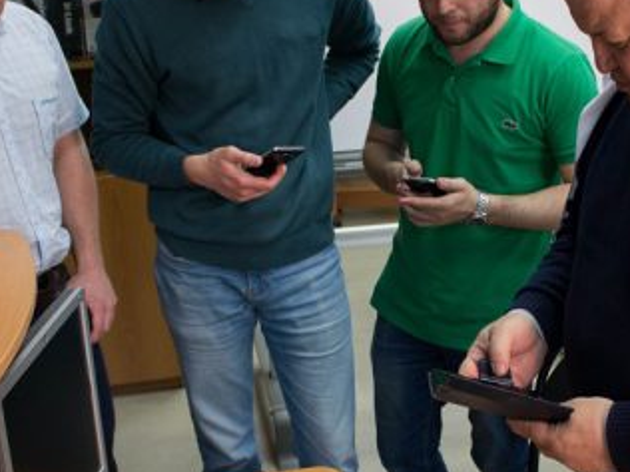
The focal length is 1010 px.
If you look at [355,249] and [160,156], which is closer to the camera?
[160,156]

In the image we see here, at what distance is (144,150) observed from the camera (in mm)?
1925

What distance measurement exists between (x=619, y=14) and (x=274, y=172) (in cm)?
88

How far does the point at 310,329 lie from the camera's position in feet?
6.69

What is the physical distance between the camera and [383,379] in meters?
2.13

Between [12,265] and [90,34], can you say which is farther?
[90,34]

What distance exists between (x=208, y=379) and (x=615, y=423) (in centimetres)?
104

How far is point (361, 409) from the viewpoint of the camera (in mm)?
3450

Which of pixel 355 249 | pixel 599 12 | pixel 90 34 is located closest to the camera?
pixel 599 12

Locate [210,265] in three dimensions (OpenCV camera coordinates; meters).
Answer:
(-0.20, 0.06, 1.99)

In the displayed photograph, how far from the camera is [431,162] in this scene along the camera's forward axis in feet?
6.62

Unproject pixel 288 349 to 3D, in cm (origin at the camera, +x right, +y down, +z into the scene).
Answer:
(-5, 23, 207)

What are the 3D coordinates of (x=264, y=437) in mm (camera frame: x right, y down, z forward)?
(-161, 654, 3327)

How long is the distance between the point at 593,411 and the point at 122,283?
8.28ft

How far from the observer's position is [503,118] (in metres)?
1.91

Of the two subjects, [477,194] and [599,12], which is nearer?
[599,12]

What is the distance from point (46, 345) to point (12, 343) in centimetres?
18

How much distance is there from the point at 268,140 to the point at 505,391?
2.89 feet

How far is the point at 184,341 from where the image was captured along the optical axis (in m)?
2.05

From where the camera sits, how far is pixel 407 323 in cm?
203

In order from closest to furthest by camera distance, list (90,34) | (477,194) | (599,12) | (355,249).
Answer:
(599,12)
(477,194)
(90,34)
(355,249)

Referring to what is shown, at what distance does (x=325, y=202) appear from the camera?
2.05 metres

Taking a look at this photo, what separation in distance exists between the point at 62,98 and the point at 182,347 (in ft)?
1.78
